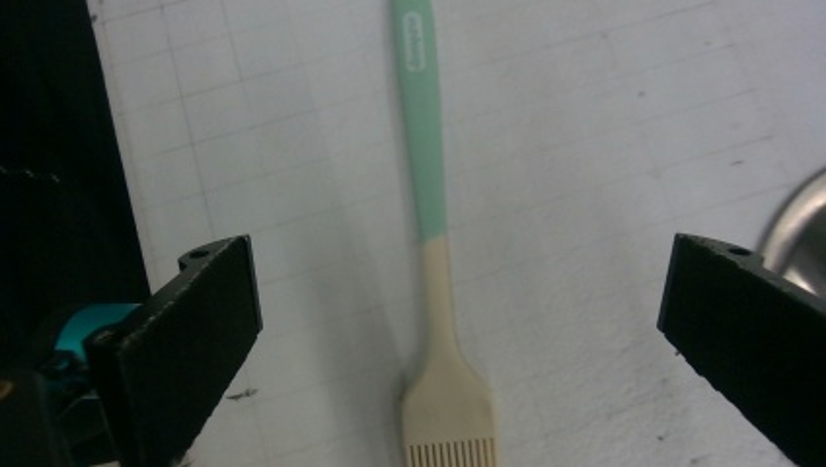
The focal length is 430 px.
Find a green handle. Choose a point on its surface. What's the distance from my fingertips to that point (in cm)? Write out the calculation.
Where the fingertips would meet: at (446, 257), depth ≈ 11.2 cm
Green handle: at (417, 67), depth ≈ 16.4 cm
Ahead = object depth - fingertip depth = 16.4 - 11.2 = 5.2 cm
Right of the fingertips ≈ -0.7 cm
Down from the fingertips ≈ -7.1 cm
Straight-line distance = √(ahead² + right² + down²) = √(5.2² + (-0.7)² + (-7.1)²) = 8.8 cm
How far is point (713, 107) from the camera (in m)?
0.164
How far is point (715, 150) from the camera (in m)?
0.161
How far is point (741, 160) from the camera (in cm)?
16.1
